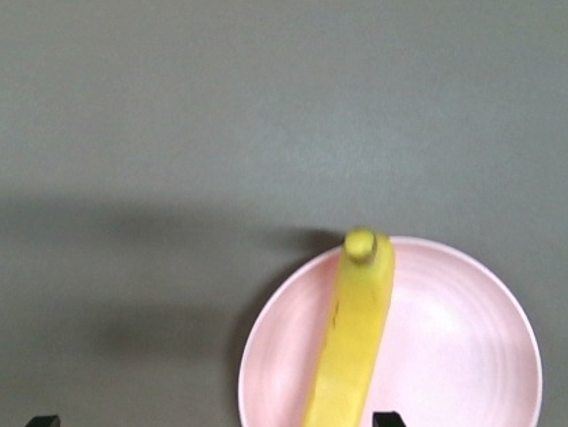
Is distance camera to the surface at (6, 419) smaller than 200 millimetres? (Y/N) N
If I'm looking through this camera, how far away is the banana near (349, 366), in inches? 12.1 inches.
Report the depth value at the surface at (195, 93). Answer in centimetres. Estimated at 35.0 centimetres.
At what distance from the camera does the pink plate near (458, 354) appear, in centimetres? 35.7 centimetres or so.
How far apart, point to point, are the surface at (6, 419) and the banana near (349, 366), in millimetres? Around 240 millimetres, point to point.
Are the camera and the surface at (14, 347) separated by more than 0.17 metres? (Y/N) Y
